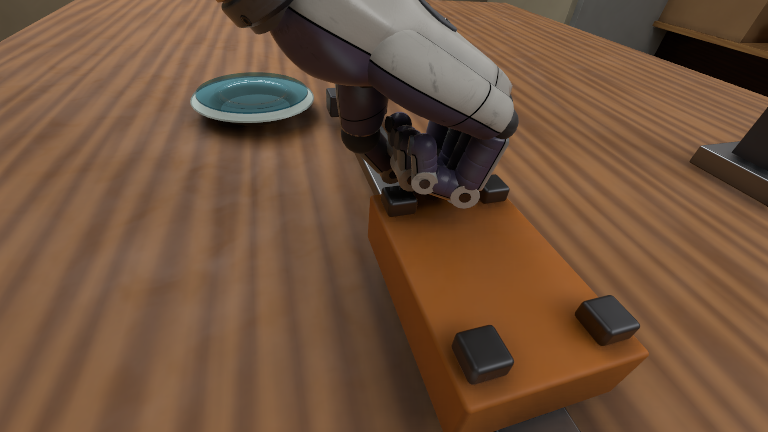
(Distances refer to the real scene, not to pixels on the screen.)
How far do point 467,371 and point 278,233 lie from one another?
161mm

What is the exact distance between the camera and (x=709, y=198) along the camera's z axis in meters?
0.31

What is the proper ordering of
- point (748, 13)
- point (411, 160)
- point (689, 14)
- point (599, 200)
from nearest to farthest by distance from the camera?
point (411, 160) < point (599, 200) < point (748, 13) < point (689, 14)

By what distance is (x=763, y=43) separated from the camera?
2.25 metres

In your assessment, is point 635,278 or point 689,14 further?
point 689,14

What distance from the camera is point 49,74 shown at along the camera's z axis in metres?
0.41

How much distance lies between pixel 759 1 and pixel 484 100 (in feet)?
10.44

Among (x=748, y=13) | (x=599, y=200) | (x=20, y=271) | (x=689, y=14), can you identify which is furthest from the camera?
(x=689, y=14)

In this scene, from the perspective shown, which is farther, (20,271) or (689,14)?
(689,14)

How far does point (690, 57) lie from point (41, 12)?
16.901 ft

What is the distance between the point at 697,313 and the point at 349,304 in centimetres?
20.9

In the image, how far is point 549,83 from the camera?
0.53m

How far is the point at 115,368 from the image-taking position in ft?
0.53

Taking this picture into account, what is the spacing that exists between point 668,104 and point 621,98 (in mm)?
64

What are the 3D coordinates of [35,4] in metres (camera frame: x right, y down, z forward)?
(-2.611, -1.584, 2.642)

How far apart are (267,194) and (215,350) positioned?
128mm

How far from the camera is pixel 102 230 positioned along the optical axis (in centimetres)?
22.8

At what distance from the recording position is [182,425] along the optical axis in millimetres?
147

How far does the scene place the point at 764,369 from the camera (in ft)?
0.61

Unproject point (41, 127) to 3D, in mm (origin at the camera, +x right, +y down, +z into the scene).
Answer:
(-311, -80, 321)

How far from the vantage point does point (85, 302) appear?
187mm

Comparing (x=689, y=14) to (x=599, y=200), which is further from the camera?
(x=689, y=14)

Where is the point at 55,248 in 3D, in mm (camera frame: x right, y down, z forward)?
(-199, 20, 214)
